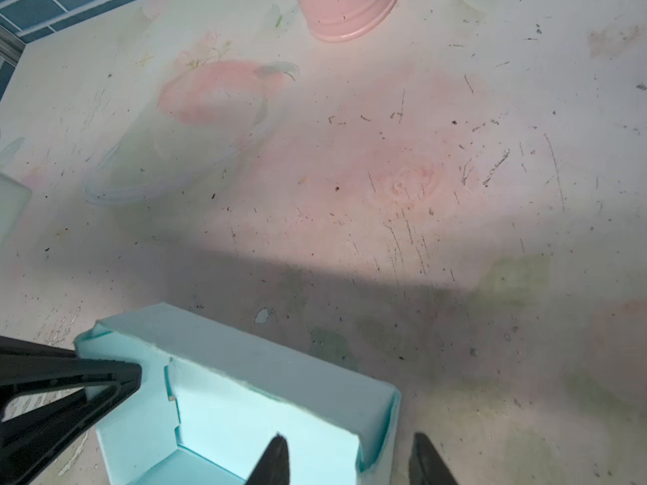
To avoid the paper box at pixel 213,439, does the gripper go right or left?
right

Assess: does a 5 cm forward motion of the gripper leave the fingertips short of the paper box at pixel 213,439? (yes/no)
Yes.

